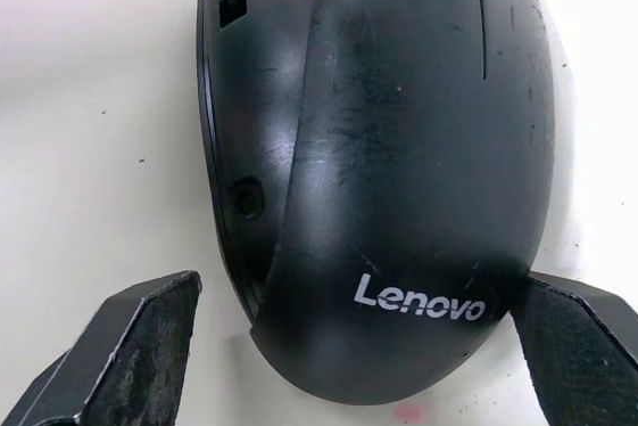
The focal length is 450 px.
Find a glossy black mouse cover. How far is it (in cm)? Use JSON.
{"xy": [379, 117], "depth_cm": 8.0}
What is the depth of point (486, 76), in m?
0.085
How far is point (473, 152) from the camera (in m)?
0.083
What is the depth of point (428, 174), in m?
0.081
